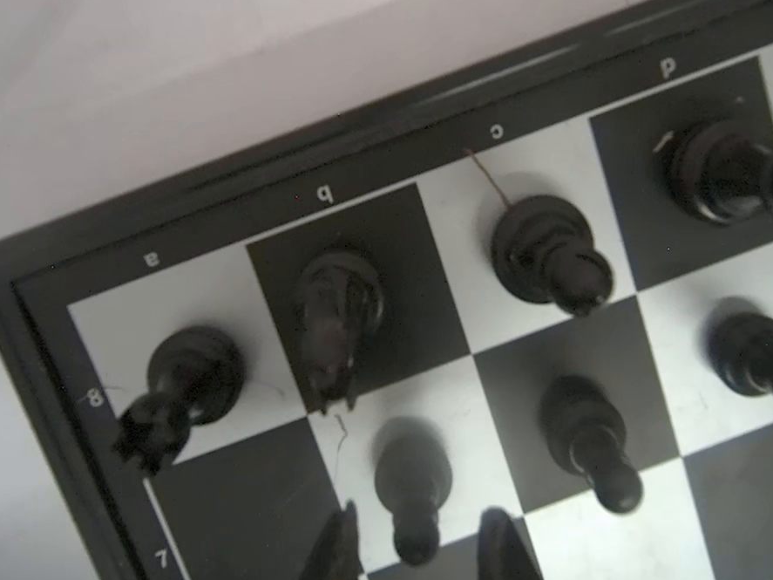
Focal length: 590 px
I want to know how far the black pawn at [412, 474] is from the camera. Round it. 12cm.
